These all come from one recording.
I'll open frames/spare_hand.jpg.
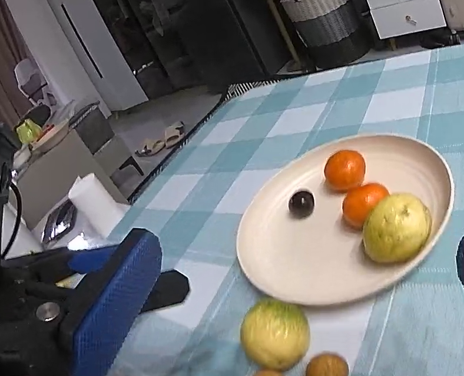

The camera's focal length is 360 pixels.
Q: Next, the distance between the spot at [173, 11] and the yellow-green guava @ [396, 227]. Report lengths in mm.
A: 2400 mm.
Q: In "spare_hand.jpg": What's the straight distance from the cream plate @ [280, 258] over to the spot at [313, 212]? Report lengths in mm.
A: 65 mm.
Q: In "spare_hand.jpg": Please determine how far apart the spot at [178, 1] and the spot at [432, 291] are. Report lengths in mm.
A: 2374 mm.
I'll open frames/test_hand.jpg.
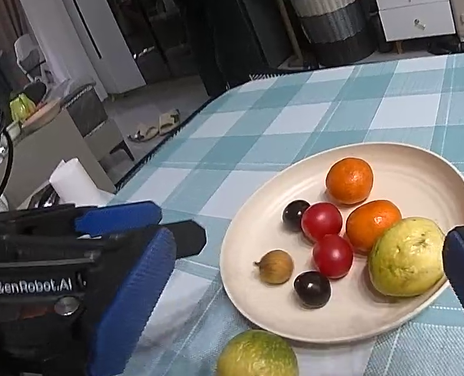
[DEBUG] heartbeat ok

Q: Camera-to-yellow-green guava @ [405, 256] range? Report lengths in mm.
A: 199 mm.
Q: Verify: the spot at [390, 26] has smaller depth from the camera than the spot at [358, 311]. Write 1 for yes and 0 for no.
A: 0
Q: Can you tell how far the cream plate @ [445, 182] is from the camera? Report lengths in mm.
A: 265 mm.
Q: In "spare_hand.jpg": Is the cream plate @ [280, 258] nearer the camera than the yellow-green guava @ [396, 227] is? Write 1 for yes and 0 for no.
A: 0
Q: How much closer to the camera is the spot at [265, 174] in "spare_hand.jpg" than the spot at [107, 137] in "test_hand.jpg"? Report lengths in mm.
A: 1398 mm.
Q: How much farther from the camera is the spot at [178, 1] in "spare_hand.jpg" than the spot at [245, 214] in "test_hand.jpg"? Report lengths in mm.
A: 1810 mm.
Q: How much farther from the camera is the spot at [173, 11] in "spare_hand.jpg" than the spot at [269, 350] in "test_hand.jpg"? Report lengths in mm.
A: 2039 mm.
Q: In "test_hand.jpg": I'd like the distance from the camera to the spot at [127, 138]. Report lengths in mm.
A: 2416 mm.
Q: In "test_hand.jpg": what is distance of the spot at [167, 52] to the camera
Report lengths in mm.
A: 2743 mm.
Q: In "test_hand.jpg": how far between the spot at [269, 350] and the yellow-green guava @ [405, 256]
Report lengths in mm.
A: 101 mm.
